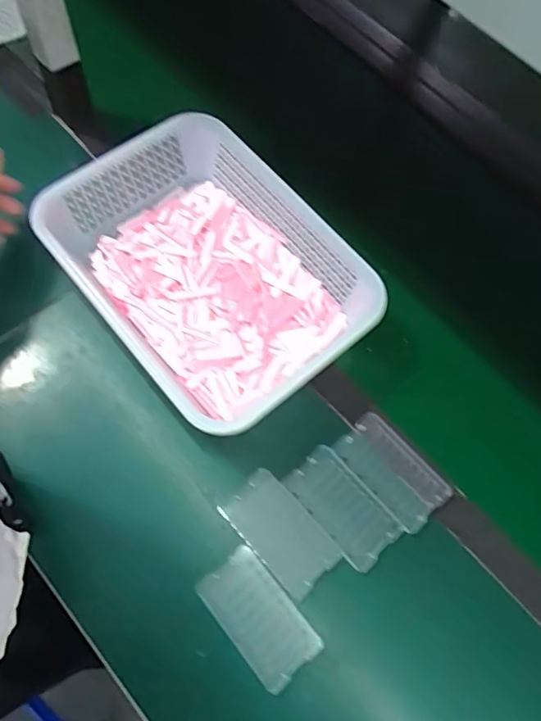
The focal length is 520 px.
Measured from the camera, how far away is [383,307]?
1.848 ft

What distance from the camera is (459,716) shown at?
1.707 feet

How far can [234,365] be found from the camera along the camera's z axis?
1.918 ft

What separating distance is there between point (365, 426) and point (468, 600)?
0.676 ft

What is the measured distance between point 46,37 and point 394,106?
17.57 inches

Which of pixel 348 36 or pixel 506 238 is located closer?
pixel 506 238

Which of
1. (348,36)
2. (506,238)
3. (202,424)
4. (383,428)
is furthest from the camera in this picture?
(348,36)

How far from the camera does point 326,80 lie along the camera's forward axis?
747 millimetres

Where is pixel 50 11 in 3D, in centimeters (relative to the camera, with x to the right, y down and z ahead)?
(-23.0, -36.5, 54.6)

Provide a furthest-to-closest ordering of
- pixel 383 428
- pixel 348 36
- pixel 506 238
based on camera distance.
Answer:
pixel 348 36
pixel 506 238
pixel 383 428

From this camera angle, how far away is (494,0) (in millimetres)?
234

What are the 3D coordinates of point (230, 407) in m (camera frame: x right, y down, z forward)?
(-0.044, 0.052, 0.577)

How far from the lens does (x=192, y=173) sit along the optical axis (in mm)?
656

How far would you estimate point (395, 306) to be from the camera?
62.2cm

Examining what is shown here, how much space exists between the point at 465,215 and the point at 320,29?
0.36 metres

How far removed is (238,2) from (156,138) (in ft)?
0.94

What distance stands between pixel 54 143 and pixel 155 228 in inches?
8.40

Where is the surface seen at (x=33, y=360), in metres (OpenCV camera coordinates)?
(-0.265, 0.000, 0.584)

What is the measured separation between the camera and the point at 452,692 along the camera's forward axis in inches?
20.72

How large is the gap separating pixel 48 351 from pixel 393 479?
1.328 feet

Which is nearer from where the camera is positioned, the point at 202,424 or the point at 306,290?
the point at 202,424

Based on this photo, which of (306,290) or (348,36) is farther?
(348,36)

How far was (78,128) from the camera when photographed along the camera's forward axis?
26.41 inches
